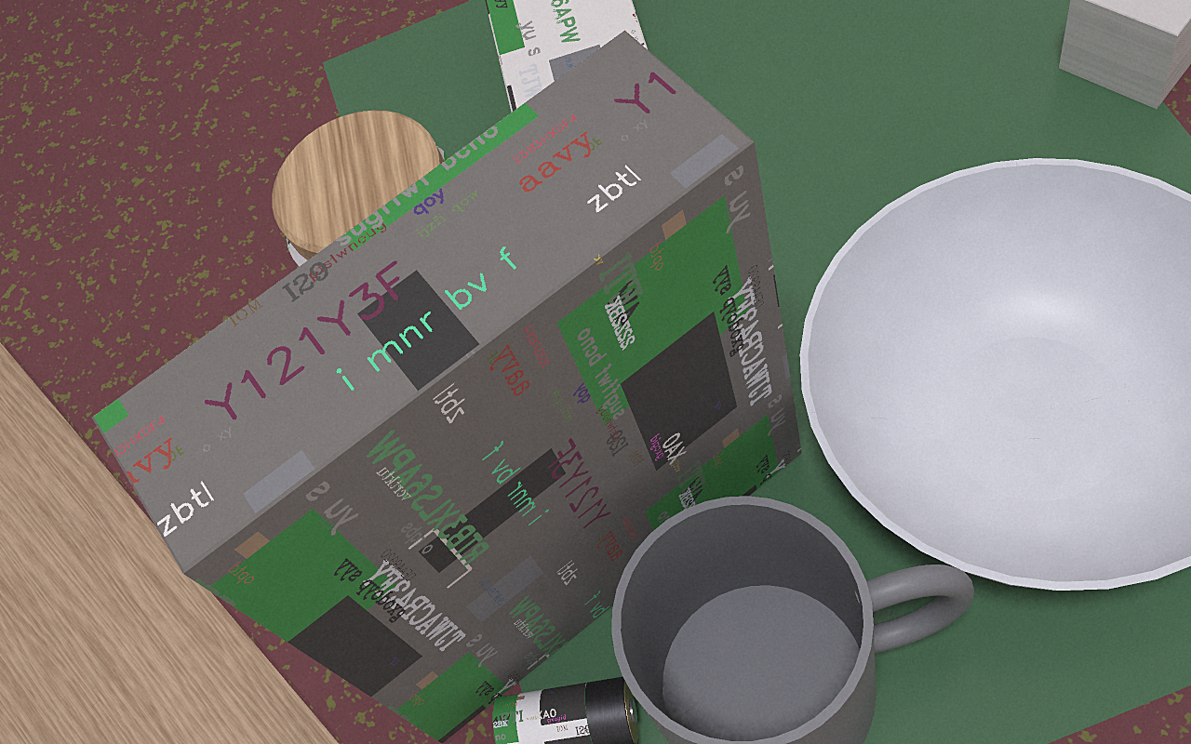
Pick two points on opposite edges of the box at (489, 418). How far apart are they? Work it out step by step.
Actual size ≈ 18.4 cm
Endpoints: (232, 605), (765, 218)
Apparent size = √((765 - 232)² + (605 - 218)²) = 659 px
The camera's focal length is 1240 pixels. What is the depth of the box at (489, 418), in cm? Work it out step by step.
Depth = focal length × actual size / apparent size = 1240 × 18.4 / 659 = 34.6 cm
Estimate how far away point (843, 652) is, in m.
0.47
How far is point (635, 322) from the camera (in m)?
0.36
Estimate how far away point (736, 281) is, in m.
0.38
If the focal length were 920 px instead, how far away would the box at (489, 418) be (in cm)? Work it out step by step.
Depth = focal length × actual size / apparent size = 920 × 18.4 / 659 = 25.7 cm
